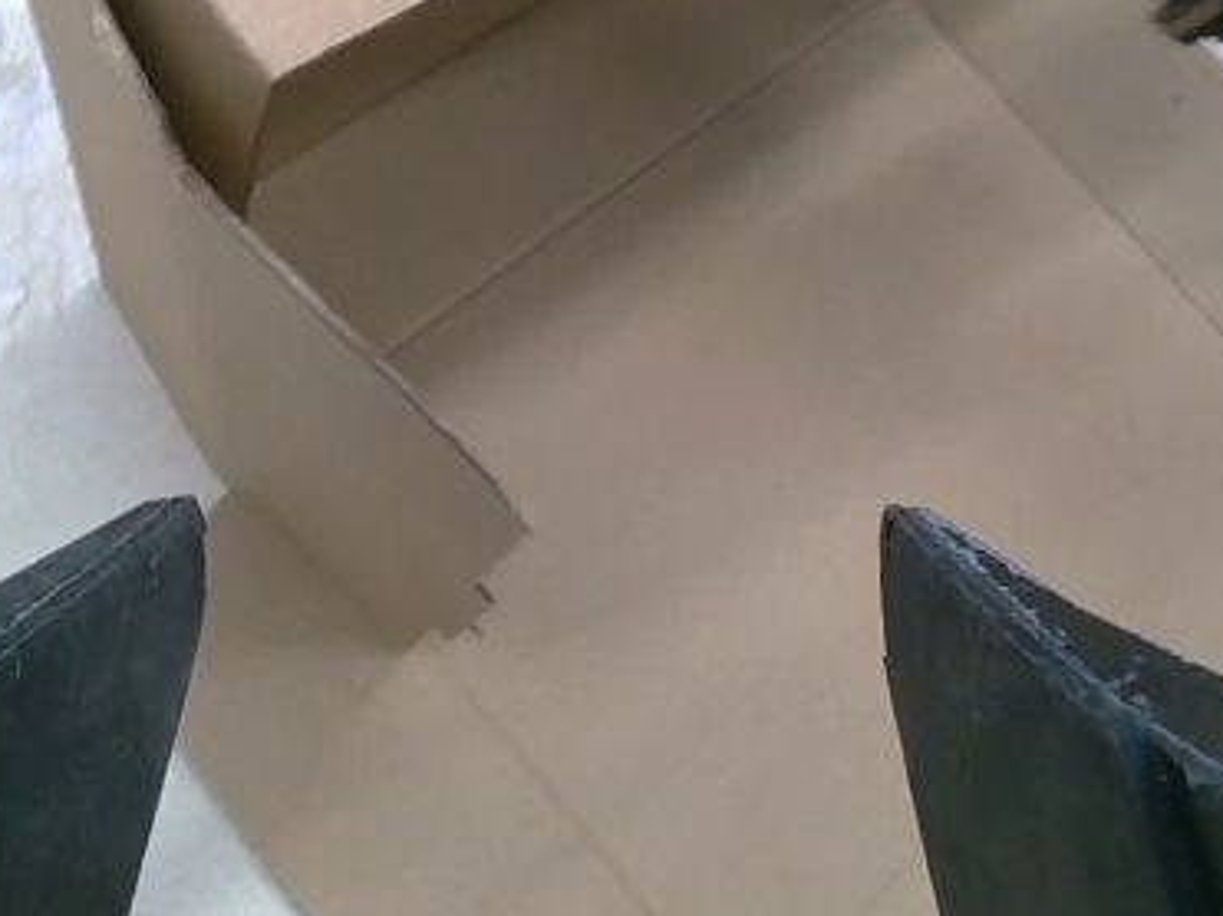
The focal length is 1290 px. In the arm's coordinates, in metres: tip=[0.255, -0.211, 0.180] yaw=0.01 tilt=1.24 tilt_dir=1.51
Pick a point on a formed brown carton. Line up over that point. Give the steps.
Formed brown carton: pixel (591, 229)
Going straight down, the gripper lands at: (400, 695)
Offset right in the picture ≈ 0.045 m
Offset up in the picture ≈ 0.127 m
Picture right, in the arm's axes = (cos(yaw), sin(yaw)) = (cos(0.01), sin(0.01)) = (1.000, 0.010)
Picture up, in the arm's axes = (-sin(yaw), cos(yaw)) = (-0.010, 1.000)
Move = offset right × picture right + offset up × picture up = 0.045 × (1.000, 0.010) + 0.127 × (-0.010, 1.000) = (0.044, 0.127) m
Target = tip + move = (0.255, -0.211) + (0.044, 0.127) = (0.299, -0.084) m
Length of the move = √(0.044² + 0.127²) = 0.134 m
Lined up before moving (within 0.02 m)? 0.134 ≥ 0.02, so no
